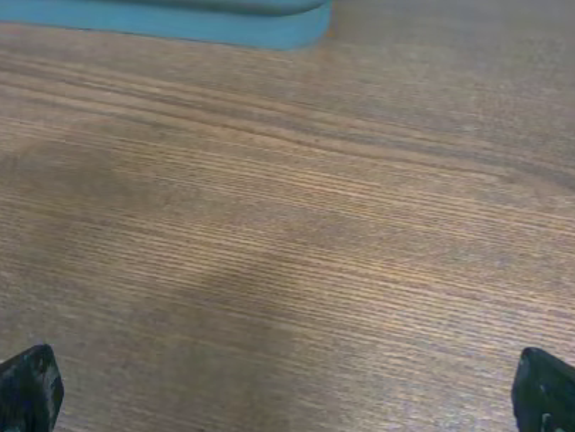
front-most of the point at (40, 23), the point at (497, 205) = point at (497, 205)
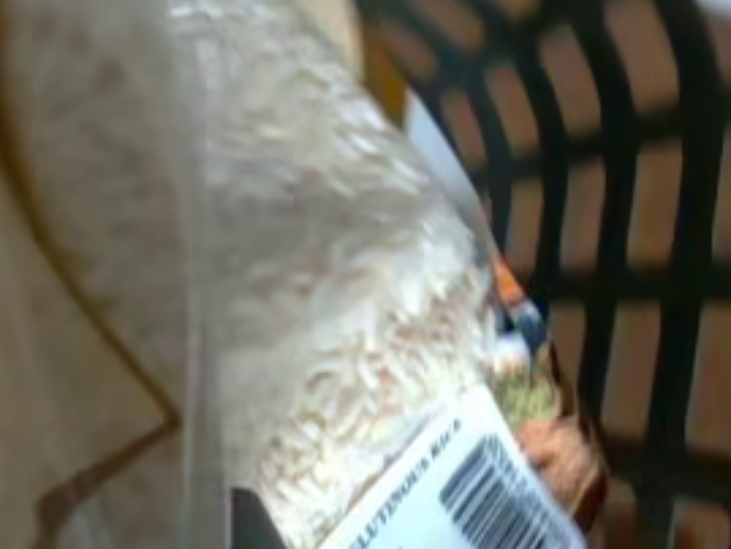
front-most of the point at (558, 69), the point at (707, 23) = point at (707, 23)
